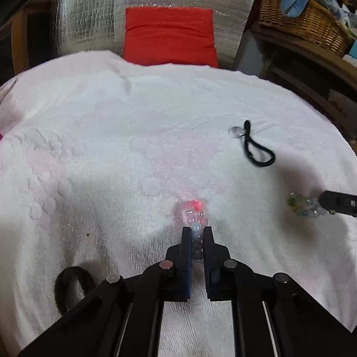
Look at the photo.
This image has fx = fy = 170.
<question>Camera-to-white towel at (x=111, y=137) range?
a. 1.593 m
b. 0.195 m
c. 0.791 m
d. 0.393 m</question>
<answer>b.</answer>
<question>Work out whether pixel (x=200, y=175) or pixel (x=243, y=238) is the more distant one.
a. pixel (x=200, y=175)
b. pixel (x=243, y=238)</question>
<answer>a.</answer>
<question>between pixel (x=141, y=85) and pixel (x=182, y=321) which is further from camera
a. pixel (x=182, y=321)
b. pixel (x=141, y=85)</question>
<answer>b.</answer>
